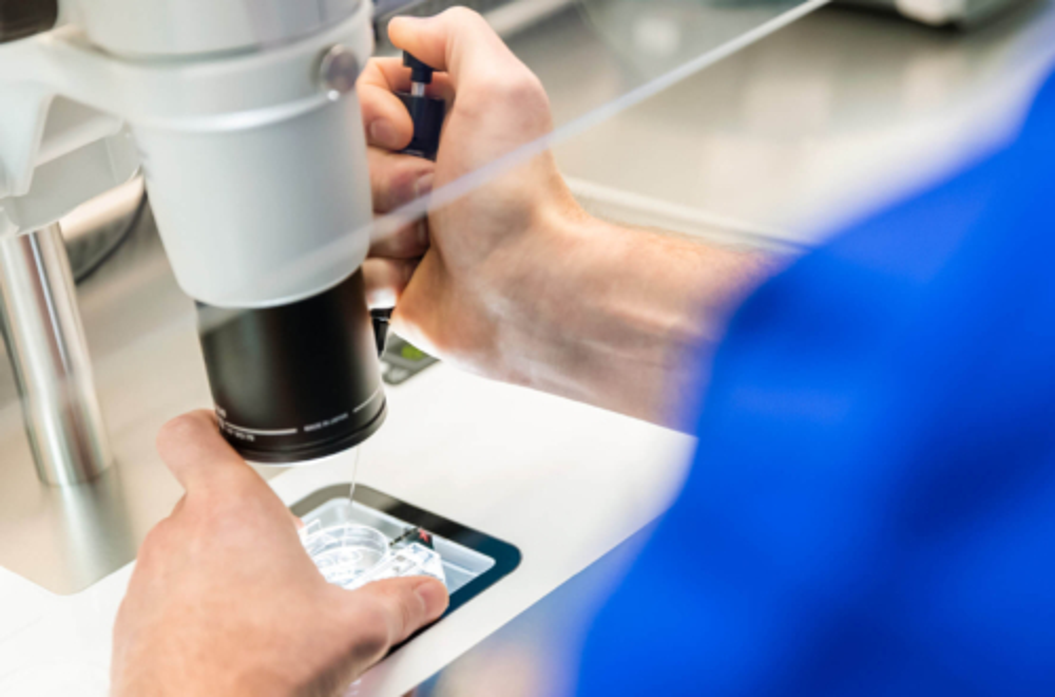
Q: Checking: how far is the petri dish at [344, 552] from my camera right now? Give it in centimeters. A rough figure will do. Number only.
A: 69
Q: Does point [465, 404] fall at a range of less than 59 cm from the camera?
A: No.
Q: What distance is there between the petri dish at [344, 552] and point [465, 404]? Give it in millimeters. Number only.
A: 110
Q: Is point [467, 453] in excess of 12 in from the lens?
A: Yes.
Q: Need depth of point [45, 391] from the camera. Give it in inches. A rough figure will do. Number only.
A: 27
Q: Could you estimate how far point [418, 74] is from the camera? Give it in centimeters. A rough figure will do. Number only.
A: 69
